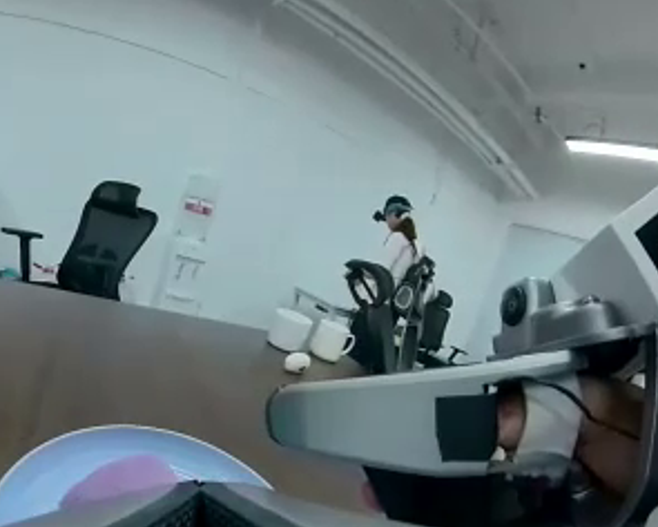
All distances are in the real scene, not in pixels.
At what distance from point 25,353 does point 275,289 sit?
2953mm

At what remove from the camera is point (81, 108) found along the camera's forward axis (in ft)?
7.015

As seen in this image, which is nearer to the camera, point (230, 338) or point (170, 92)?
point (230, 338)

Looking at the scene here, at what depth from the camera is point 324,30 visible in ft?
9.862

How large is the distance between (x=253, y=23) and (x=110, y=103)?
1590 millimetres

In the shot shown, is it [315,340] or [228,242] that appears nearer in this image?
[315,340]

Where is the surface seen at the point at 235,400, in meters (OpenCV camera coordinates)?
(-0.139, 0.217, 0.492)

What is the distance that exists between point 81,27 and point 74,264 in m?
2.153

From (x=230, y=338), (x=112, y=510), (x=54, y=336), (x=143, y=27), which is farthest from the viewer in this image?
(x=143, y=27)

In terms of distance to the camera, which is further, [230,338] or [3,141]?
[3,141]

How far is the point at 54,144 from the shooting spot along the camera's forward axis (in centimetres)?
203.1

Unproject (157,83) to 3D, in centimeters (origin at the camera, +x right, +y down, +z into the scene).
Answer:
(-130.9, -158.4, 249.9)

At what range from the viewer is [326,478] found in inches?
15.42

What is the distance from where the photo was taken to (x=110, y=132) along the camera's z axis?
7.544 ft

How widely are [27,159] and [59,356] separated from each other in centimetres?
260.5

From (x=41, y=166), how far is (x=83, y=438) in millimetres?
2780

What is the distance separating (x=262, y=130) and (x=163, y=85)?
3.168ft

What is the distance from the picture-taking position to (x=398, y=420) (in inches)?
3.72

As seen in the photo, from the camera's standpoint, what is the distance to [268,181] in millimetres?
3186

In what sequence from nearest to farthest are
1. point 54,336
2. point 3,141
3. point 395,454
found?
point 395,454 < point 54,336 < point 3,141

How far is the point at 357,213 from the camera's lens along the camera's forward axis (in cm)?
387.8

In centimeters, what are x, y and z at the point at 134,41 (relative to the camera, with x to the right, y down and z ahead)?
(-143.6, -196.7, 234.7)

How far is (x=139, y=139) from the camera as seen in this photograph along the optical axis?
8.031 feet
